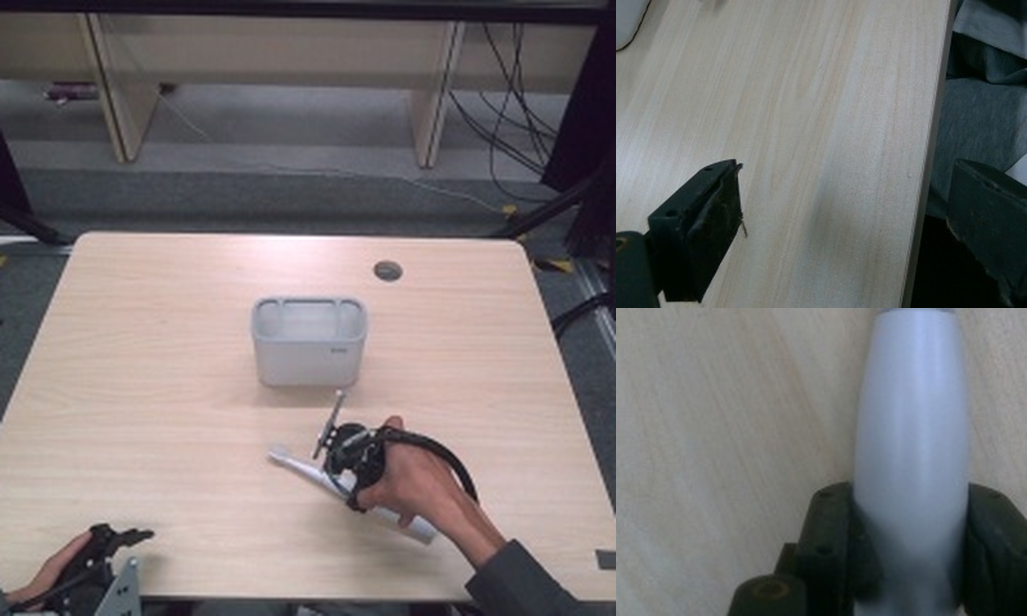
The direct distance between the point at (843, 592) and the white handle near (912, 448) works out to three centimetres.
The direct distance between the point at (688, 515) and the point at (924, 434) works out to seven centimetres.
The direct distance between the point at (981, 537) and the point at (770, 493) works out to six centimetres.
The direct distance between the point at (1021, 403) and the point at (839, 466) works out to five centimetres.
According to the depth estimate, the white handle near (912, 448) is eight centimetres from the camera.
